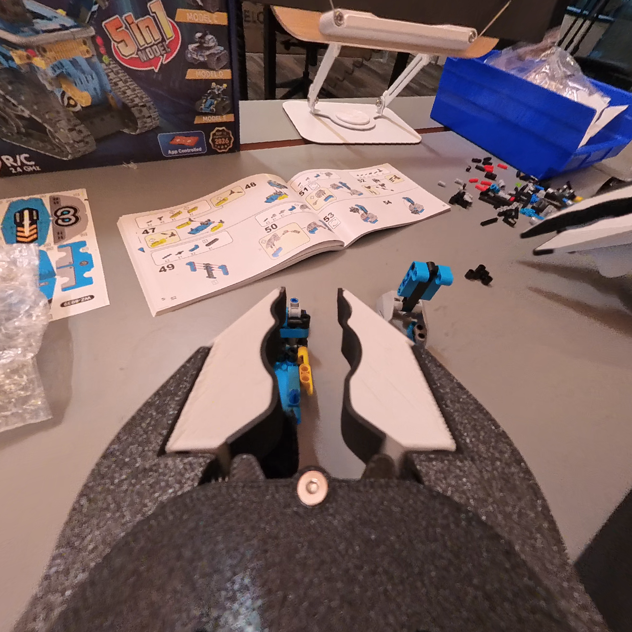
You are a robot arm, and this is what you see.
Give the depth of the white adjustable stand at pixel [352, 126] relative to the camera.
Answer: Approx. 45.5 centimetres.
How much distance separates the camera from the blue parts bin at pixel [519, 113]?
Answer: Approx. 42.4 centimetres.
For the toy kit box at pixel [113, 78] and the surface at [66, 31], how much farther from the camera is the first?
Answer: Approx. 3.4 centimetres.
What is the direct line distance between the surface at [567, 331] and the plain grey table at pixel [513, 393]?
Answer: Approx. 10.9 centimetres.
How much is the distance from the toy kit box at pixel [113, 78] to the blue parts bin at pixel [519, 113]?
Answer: Approx. 55.6 centimetres.
